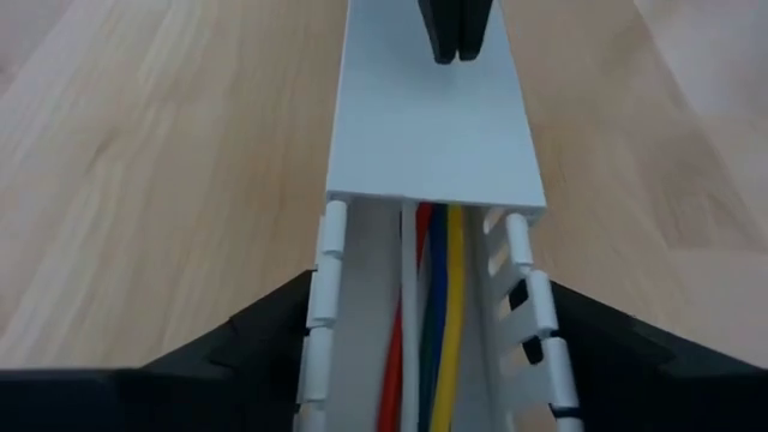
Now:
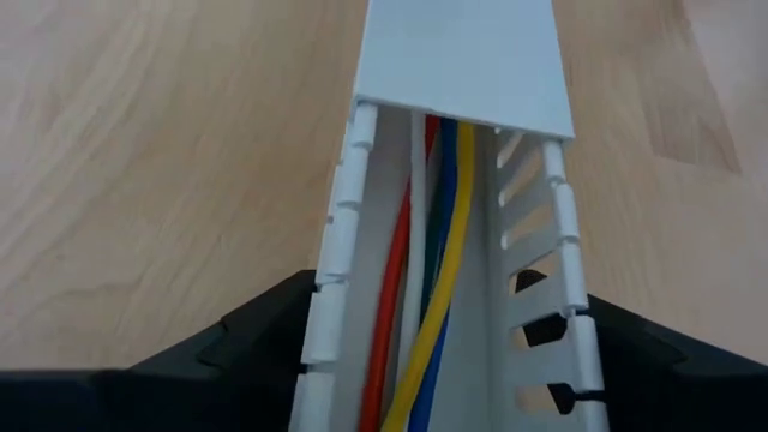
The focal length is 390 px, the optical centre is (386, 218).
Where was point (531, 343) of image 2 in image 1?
on the gripper
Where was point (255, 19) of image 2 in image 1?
[215, 167]
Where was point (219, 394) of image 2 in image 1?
on the gripper
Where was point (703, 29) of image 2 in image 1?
[689, 83]
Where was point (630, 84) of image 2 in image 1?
[626, 164]
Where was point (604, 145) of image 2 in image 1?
[611, 246]
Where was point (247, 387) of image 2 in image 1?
on the gripper
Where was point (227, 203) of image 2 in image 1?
hidden
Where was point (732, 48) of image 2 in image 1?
[723, 100]
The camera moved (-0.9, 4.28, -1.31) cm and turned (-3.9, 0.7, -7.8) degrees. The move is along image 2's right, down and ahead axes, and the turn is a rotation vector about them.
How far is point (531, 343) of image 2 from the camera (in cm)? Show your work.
In image 1: it moves with the camera, so can't triangulate
Depth ≈ 10.0 cm
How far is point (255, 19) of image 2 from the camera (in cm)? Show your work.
In image 1: (215, 167)
Lens distortion: small
With the camera's turn undone = (215, 167) rotated by (3.9, -0.7, 7.8) degrees = (217, 116)
Shift in y = 116 - 19 = 97 px
Pixels from centre = 116 - 218 = -102 px
Depth = (focal length × move down - pixels from centre × move ahead) / shift = (390 × 4.28 - (-102) × (-1.31)) / 97 = (1669.2 - 133.62) / 97 = 1535.58 / 97 = 15.8 cm
